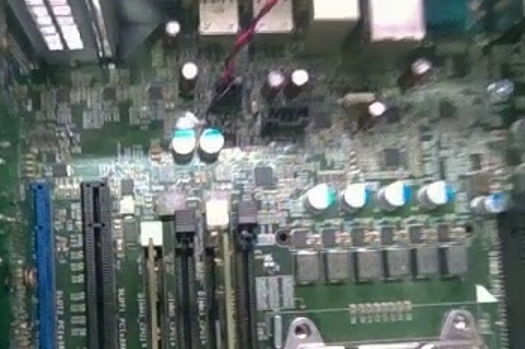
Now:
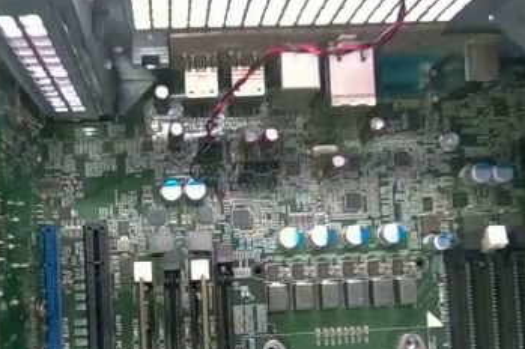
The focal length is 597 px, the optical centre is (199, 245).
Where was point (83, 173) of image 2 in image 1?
[81, 124]
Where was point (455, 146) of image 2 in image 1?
[507, 96]
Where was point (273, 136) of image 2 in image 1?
[300, 80]
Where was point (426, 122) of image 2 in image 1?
[474, 69]
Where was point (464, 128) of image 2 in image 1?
[515, 76]
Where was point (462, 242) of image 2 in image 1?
[518, 204]
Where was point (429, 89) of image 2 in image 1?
[477, 31]
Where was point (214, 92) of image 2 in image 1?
[233, 27]
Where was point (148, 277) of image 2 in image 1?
[157, 240]
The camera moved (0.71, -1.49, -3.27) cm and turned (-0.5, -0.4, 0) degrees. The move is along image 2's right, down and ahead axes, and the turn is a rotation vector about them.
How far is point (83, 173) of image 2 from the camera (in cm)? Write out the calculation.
In image 1: (81, 124)
Lens distortion: small
With the camera's turn undone = (81, 124) rotated by (0.5, 0.4, 0) degrees = (85, 119)
Parallax in y = 119 - 173 = -54 px
Pixels from centre = 119 - 245 = -126 px
Depth = (focal length * move down - pixels from centre * move ahead) / parallax = (597 * (-1.49) - (-126) * (-3.27)) / (-54) = (-889.53 - 412.02) / (-54) = -1301.55 / (-54) = 24.1 cm
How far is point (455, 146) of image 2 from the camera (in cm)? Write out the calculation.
In image 1: (507, 96)
Lens distortion: small
With the camera's turn undone = (507, 96) rotated by (0.5, 0.4, 0) degrees = (513, 90)
Parallax in x = 513 - 455 = 58 px
Pixels from centre = 513 - 199 = 314 px
Depth = (focal length * move right - pixels from centre * move ahead) / parallax = (597 * 0.71 - 314 * (-3.27)) / 58 = (423.87 - (-1026.78)) / 58 = 1450.65 / 58 = 25.0 cm
